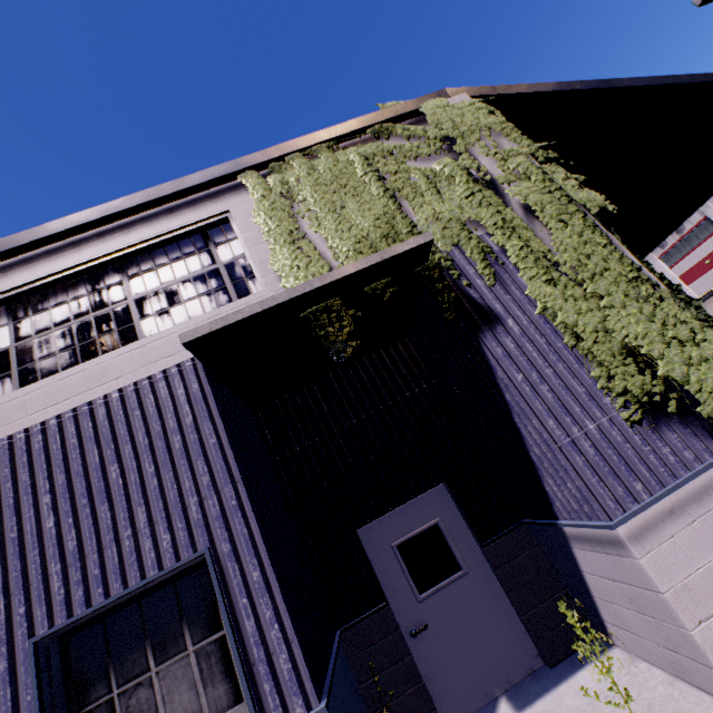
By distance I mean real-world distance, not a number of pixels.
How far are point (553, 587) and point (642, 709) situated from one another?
1.51 metres

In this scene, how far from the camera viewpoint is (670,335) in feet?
12.2

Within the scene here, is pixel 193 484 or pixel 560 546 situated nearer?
pixel 193 484

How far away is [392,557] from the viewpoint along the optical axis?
5160 millimetres

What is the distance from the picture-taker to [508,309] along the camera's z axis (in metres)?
4.30

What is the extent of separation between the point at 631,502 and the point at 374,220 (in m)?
4.21

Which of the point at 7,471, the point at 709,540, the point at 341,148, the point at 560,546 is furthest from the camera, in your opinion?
the point at 341,148

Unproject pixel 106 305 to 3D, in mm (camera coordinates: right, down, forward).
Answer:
(-3226, -654, 4598)

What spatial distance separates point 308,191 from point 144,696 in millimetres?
5716

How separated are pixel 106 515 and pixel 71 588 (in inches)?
24.5

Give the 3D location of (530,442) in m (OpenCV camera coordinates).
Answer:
(2.00, 0.99, 4.09)

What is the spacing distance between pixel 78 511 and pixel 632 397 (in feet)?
18.8

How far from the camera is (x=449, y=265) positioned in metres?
4.52

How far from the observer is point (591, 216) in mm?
4617

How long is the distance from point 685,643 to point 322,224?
5689mm

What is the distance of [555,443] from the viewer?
3650mm

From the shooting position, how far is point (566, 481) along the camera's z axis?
3754 millimetres

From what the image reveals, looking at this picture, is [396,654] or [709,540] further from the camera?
[396,654]

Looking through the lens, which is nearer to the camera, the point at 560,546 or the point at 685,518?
the point at 685,518

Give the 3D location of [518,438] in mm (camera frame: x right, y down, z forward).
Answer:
(1957, 989, 4305)

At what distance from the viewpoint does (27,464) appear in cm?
366

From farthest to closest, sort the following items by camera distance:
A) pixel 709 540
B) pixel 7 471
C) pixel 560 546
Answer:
pixel 560 546
pixel 7 471
pixel 709 540

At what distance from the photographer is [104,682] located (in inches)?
120
